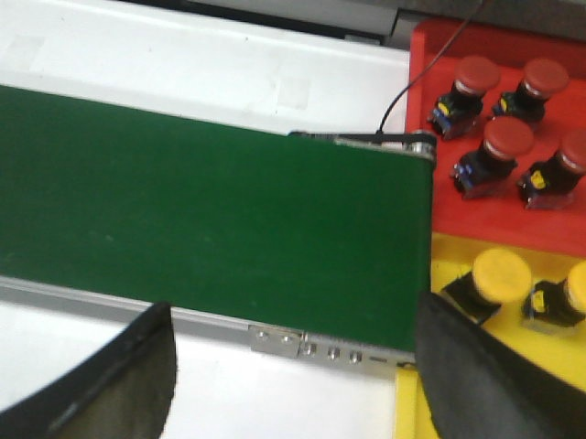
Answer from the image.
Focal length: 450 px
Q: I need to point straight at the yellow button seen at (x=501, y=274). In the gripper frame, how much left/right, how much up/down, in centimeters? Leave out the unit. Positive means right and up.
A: 13.3, -6.9
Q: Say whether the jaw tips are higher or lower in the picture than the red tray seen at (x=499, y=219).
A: lower
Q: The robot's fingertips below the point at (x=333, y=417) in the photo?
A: nope
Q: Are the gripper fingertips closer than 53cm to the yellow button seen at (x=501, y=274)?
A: yep
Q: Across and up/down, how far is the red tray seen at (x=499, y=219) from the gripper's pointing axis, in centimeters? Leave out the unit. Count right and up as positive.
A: 18.0, -7.4
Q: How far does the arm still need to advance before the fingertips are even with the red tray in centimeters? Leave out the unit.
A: 26.1
